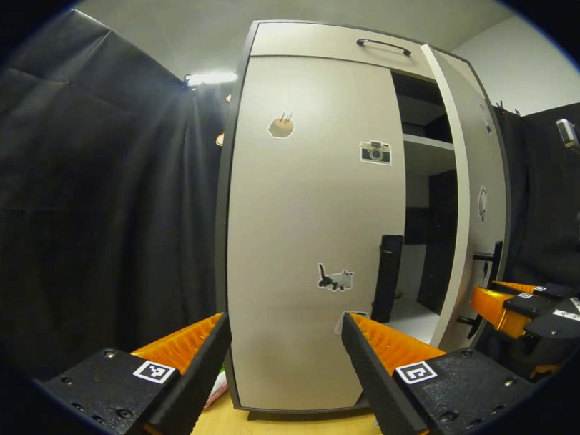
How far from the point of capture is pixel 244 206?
0.970 feet

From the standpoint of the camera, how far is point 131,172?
653 millimetres

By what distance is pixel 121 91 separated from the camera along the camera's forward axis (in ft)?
1.593

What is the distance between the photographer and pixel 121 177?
599 mm

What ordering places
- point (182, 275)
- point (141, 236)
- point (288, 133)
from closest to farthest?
point (288, 133), point (141, 236), point (182, 275)

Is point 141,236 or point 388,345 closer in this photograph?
point 388,345

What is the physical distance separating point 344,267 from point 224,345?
218 mm

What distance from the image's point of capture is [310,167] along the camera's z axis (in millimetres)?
301

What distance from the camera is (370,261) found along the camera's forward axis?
0.304 metres

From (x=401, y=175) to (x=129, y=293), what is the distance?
90.6 cm

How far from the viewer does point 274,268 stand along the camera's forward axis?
299mm

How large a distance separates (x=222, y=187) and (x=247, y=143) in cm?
7.7

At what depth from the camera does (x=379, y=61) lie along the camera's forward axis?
31.1 cm

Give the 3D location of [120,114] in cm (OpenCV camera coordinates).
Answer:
(-55.6, -38.4, 52.2)

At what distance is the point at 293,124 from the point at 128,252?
2.409ft

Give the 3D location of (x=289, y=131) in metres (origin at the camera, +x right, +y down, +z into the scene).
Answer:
(-0.001, -0.137, 0.300)

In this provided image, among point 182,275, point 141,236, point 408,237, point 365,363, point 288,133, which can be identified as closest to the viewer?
point 365,363

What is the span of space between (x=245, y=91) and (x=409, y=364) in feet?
1.275

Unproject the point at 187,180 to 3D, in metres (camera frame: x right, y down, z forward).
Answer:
(-0.505, -0.205, 1.029)

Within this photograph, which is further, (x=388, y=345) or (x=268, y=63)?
(x=268, y=63)

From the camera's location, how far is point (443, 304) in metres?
0.481

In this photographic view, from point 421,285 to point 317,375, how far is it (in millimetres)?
469

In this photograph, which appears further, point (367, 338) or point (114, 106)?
point (114, 106)
